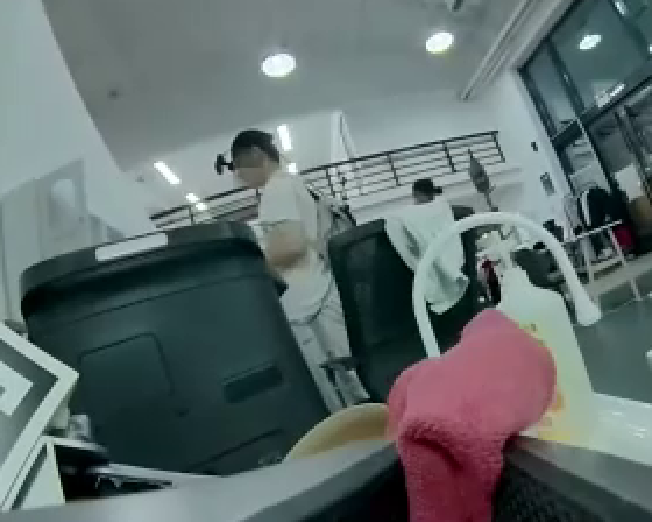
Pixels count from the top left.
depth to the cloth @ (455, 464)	3.1 inches
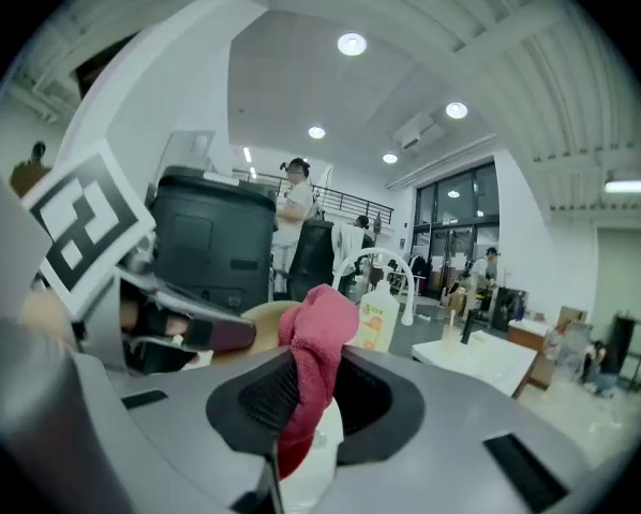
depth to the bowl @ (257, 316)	6.4 inches
